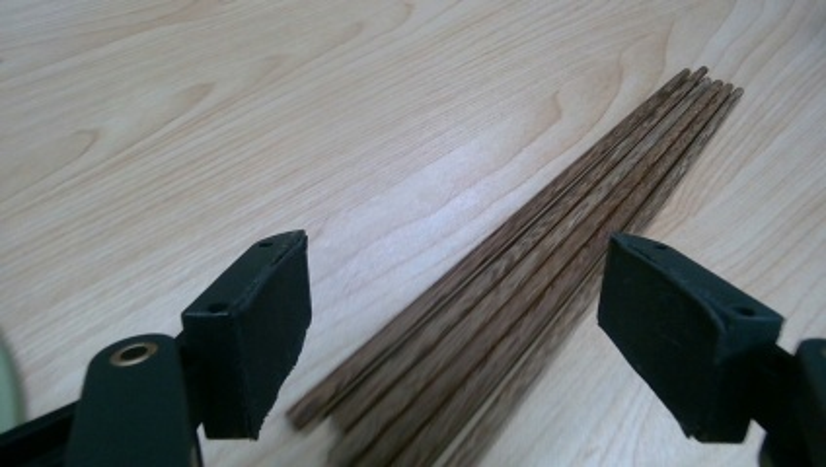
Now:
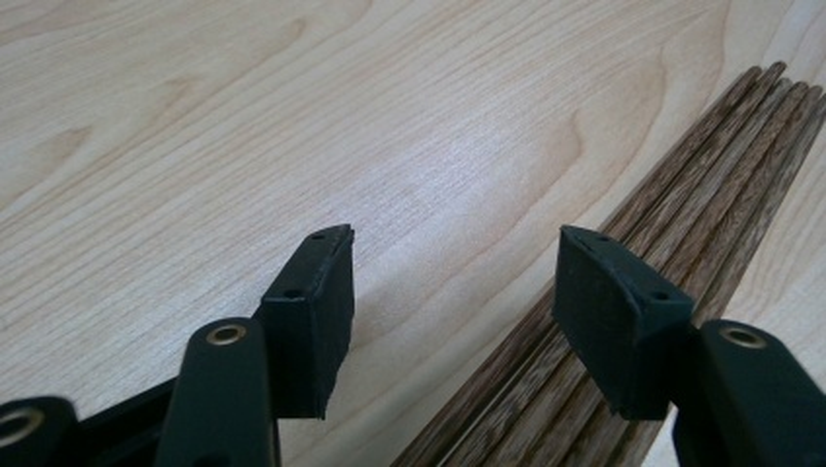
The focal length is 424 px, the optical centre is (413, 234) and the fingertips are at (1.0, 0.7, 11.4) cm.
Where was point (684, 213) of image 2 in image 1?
[631, 154]
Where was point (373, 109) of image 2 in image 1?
[411, 83]
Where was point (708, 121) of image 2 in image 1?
[650, 100]
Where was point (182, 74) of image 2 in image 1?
[276, 53]
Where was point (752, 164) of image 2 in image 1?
[680, 128]
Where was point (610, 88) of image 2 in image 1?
[582, 78]
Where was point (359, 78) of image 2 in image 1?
[401, 63]
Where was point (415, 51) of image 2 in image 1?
[442, 47]
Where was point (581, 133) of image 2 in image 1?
[560, 105]
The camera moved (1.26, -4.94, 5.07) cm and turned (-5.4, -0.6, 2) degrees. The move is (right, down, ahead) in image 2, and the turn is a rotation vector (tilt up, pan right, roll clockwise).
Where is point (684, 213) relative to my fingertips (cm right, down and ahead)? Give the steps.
In image 1: (631, 154)
Lens distortion: small
With the camera's turn undone = (631, 154) rotated by (5.4, 0.6, -2) degrees = (638, 103)
Parallax in y = 103 - 213 = -110 px
Pixels from centre = 103 - 234 = -131 px
Depth = (focal length * move down - pixels from centre * move ahead) / parallax = (424 * (-4.94) - (-131) * 5.07) / (-110) = (-2094.56 - (-664.17)) / (-110) = -1430.39 / (-110) = 13.0 cm
Right of the camera = (x - centre x) * depth / focal length = (684 - 413) * 13.0 / 424 = 8.3 cm
Down from the camera = (y - centre y) * depth / focal length = (213 - 234) * 13.0 / 424 = -0.6 cm
Offset = (right, down, depth) - fingertips = (8.3, -0.6, 13.0) - (1.0, 0.7, 11.4) = (7.3, -1.3, 1.6) cm
Is that point where the fingertips would close? no
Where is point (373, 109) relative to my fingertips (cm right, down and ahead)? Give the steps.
In image 1: (411, 83)
Lens distortion: small
With the camera's turn undone = (411, 83) rotated by (5.4, 0.6, -2) degrees = (409, 36)
Parallax in y = 36 - 109 = -73 px
Pixels from centre = 36 - 234 = -198 px
Depth = (focal length * move down - pixels from centre * move ahead) / parallax = (424 * (-4.94) - (-198) * 5.07) / (-73) = (-2094.56 - (-1003.86)) / (-73) = -1090.7 / (-73) = 14.9 cm
Right of the camera = (x - centre x) * depth / focal length = (373 - 413) * 14.9 / 424 = -1.4 cm
Down from the camera = (y - centre y) * depth / focal length = (109 - 234) * 14.9 / 424 = -4.4 cm
Offset = (right, down, depth) - fingertips = (-1.4, -4.4, 14.9) - (1.0, 0.7, 11.4) = (-2.4, -5.1, 3.5) cm
Is that point where the fingertips would close? no
